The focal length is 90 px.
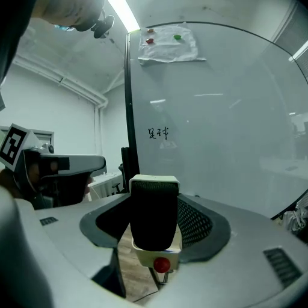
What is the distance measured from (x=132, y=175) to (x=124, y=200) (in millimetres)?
144

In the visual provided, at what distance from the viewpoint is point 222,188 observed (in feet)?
0.597

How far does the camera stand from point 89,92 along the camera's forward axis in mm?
1808

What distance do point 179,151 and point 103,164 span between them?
156 millimetres

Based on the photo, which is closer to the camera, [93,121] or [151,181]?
[151,181]

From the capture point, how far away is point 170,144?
0.670 feet

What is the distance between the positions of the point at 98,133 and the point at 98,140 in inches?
7.91

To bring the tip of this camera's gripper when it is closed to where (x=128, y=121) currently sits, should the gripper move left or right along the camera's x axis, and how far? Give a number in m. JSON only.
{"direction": "left", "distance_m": 0.060}

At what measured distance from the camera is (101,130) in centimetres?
247.5

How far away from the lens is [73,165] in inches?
4.17

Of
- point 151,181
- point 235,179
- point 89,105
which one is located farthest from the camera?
point 89,105

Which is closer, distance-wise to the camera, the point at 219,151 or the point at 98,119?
the point at 219,151

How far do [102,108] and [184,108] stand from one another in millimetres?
3138

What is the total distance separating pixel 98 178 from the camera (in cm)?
175.2

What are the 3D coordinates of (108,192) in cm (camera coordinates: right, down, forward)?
(-125.9, 106.8, 224.1)

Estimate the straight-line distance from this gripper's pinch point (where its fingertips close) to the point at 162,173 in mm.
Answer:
106

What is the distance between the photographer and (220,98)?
17.4 centimetres

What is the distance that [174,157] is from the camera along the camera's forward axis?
8.02 inches

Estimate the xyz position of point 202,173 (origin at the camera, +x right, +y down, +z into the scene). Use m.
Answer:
(0.112, 0.045, 0.191)

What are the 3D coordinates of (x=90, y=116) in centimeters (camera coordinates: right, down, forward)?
(-178.6, -103.2, 214.5)

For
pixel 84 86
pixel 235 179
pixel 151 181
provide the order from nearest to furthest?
pixel 151 181, pixel 235 179, pixel 84 86

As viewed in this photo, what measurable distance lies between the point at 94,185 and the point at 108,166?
43.52 inches

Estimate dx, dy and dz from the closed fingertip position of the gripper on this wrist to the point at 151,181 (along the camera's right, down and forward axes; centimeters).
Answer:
(0.4, -2.3, -1.7)

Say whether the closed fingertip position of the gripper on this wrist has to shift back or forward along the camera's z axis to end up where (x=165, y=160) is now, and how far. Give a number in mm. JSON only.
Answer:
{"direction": "forward", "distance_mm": 100}

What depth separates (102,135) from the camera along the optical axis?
2492 mm

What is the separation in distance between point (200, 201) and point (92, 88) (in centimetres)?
290.8

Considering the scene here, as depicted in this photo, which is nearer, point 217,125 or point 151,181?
point 151,181
